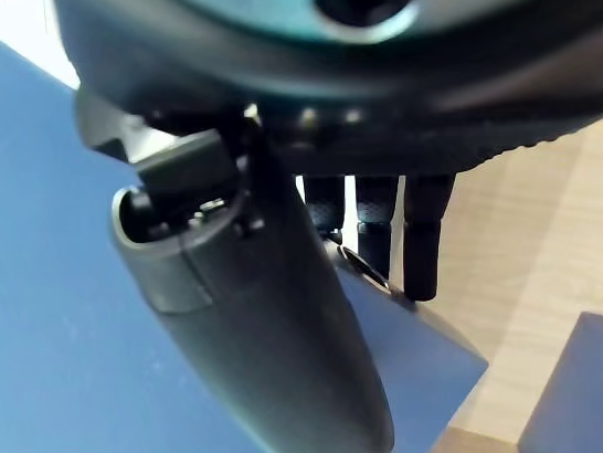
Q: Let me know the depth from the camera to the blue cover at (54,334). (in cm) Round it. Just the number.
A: 8
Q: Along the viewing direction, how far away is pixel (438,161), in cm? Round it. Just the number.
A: 7
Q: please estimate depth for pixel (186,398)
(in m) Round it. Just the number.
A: 0.11
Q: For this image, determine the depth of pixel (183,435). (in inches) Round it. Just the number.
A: 4
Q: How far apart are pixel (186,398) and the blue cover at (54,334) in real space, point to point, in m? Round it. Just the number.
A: 0.05
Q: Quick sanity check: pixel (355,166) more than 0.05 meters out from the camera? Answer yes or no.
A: Yes
